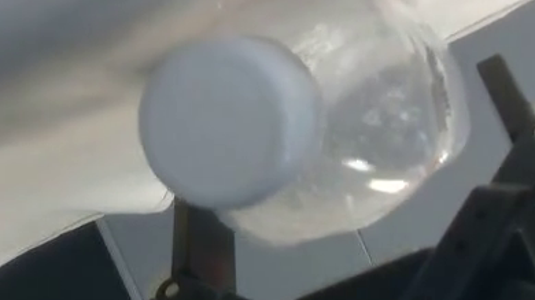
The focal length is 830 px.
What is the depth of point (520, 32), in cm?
107.5
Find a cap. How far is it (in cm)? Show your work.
Pixel: (231, 119)
Edge pixels: (139, 123), (318, 123)
Apparent size = 318 - 139 = 179 px
Real size ≈ 3.3 cm
Depth = focal length * real size / apparent size = 830 * 3.3 / 179 = 15.3 cm
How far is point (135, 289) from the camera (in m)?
1.373
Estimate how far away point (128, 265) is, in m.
1.373
